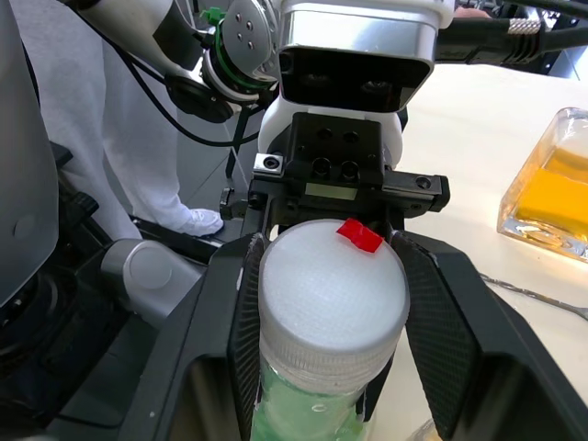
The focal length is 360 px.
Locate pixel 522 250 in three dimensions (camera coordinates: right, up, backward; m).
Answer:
(0.223, -0.035, -0.341)

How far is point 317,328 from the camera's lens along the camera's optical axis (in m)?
0.081

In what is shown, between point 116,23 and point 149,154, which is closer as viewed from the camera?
point 116,23

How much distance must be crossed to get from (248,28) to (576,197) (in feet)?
0.993

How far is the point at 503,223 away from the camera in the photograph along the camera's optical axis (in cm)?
35.0

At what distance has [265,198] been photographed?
0.441 feet

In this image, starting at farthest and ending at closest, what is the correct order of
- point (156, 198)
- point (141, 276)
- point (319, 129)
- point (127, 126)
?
point (156, 198) > point (127, 126) > point (141, 276) > point (319, 129)

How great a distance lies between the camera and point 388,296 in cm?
8.7

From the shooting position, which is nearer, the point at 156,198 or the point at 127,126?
the point at 127,126

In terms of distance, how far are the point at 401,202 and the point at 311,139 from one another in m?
0.041

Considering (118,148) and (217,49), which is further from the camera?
(118,148)

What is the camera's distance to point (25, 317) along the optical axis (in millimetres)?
352

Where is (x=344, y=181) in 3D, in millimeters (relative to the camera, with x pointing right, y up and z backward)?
(18, 11, -121)

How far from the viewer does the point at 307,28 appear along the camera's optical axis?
86 millimetres

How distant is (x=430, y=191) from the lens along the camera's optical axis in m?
0.129

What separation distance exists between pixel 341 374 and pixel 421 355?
0.78 inches

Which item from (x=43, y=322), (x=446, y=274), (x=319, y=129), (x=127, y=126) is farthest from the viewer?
(x=127, y=126)

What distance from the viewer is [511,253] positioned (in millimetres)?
338

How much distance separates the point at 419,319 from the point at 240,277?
4.4 centimetres

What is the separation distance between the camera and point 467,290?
66 mm

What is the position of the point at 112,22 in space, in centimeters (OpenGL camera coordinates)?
(-13.1, 14.1, -26.3)

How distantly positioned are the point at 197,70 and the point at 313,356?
0.287m

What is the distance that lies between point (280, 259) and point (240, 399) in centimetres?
3.7
